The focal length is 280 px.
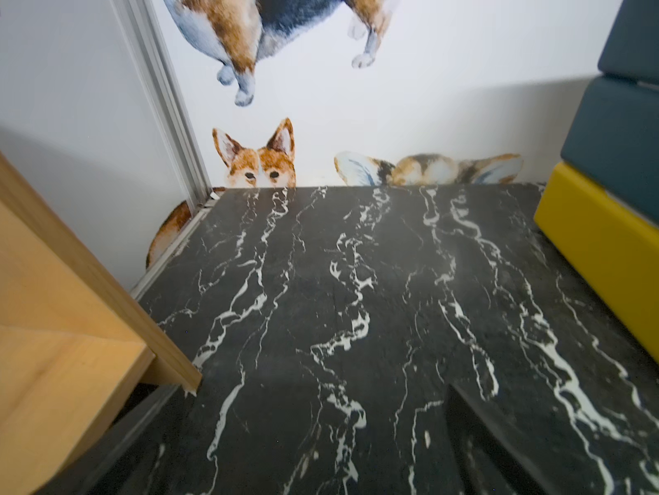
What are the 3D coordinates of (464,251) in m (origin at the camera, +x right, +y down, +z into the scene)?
(0.152, 0.004, 0.323)

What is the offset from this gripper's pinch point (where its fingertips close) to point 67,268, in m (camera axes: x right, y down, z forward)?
(-0.108, -0.040, 0.017)

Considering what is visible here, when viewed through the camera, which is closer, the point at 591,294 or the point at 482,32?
the point at 591,294

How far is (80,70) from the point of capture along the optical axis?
0.28 m

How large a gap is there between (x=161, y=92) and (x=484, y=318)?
0.49 meters

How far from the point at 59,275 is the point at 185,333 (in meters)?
0.16

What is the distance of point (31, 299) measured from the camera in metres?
0.14

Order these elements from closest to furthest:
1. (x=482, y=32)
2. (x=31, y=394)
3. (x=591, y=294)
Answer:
(x=31, y=394)
(x=591, y=294)
(x=482, y=32)

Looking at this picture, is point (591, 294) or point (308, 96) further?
point (308, 96)

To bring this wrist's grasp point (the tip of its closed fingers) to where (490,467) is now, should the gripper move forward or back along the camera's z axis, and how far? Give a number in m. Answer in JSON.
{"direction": "back", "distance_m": 0.019}

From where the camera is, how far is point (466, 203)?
0.40 meters

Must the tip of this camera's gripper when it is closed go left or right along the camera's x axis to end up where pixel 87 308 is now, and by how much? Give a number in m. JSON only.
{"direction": "left", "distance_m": 0.124}

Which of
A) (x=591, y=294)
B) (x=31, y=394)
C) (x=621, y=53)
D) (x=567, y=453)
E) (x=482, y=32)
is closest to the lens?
(x=31, y=394)

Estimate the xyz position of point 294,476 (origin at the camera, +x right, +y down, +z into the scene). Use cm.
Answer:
(-2.3, 13.4, 17.5)

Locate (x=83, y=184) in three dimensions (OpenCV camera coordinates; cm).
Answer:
(-27.0, -6.5, 28.8)

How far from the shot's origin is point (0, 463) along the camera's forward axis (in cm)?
11.9

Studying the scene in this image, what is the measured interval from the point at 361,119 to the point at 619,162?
0.29m

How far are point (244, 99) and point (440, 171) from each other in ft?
1.09

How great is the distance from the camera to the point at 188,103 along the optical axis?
0.43 m

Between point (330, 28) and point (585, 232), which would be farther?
point (330, 28)

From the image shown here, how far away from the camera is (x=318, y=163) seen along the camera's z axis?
474 millimetres

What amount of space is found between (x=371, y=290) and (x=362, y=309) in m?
0.03

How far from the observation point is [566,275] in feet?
0.94

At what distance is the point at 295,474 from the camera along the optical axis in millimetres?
176

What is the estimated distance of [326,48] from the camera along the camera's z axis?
0.37 meters

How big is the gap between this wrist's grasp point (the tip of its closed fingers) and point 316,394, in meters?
0.13

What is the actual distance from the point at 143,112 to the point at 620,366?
1.818ft
